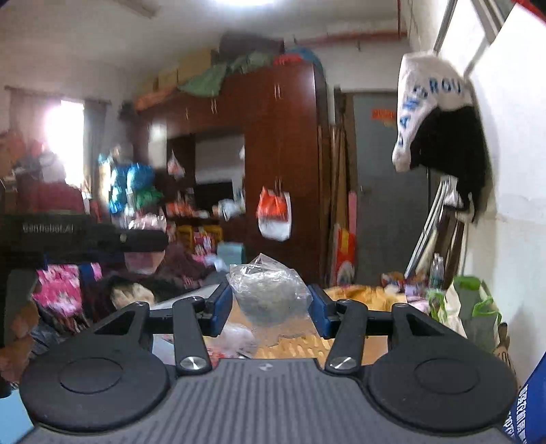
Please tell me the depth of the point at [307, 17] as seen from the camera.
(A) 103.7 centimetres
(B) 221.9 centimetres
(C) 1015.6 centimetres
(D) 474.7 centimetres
(B) 221.9 centimetres
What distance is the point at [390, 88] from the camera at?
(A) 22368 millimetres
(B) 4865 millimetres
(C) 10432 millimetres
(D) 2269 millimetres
(D) 2269 millimetres
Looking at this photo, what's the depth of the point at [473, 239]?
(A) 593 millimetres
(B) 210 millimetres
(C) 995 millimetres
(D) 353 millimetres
(C) 995 millimetres
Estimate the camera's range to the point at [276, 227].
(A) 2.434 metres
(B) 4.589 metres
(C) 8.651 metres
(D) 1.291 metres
(A) 2.434 metres
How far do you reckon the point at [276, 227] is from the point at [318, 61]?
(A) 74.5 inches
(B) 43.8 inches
(A) 74.5 inches
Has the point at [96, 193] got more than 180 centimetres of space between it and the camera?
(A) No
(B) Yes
(B) Yes
